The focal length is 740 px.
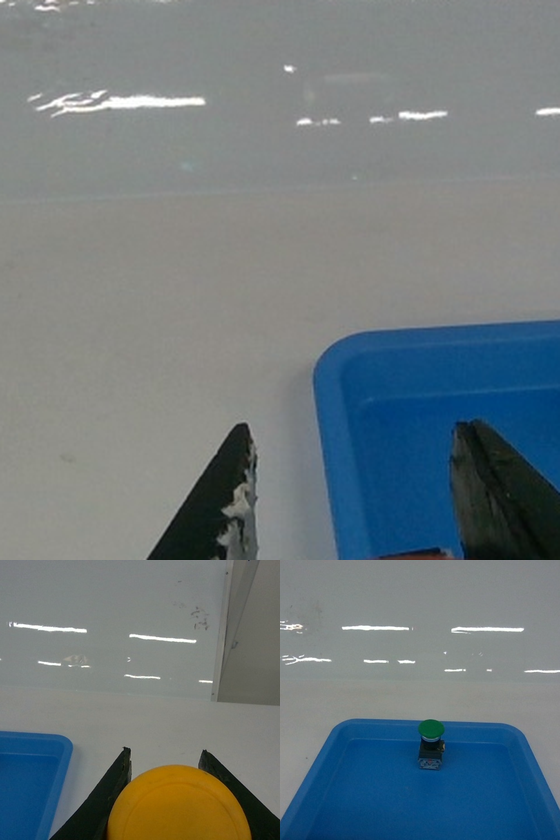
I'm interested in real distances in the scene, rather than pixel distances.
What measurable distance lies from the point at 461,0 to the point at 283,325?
11.42 inches

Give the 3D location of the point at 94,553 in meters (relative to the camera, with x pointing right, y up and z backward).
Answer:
(-0.081, -0.121, -0.325)

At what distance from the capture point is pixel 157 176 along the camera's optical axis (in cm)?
57.4

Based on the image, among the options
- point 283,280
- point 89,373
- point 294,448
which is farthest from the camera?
point 283,280

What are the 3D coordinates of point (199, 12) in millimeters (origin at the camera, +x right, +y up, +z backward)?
(-58, 195, -536)

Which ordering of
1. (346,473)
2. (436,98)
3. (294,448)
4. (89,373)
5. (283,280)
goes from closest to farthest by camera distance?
(346,473) < (294,448) < (89,373) < (283,280) < (436,98)

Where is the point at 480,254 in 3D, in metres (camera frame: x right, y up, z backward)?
(0.137, 0.017, -0.498)

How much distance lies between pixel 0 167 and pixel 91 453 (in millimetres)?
286

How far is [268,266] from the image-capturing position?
0.491 meters

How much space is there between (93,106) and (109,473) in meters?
0.304

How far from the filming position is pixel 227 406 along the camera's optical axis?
0.389 meters

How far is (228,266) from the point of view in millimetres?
492

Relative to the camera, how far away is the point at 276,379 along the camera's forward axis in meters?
0.405

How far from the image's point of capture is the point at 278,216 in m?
0.543

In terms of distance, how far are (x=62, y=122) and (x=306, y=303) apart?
9.65 inches

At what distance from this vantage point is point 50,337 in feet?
1.434

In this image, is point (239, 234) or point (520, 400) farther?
point (239, 234)

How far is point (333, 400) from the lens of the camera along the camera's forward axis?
0.350 metres

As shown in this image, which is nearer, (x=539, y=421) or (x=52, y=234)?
(x=539, y=421)

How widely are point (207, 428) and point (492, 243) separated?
24.8cm

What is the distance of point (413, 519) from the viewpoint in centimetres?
32.9
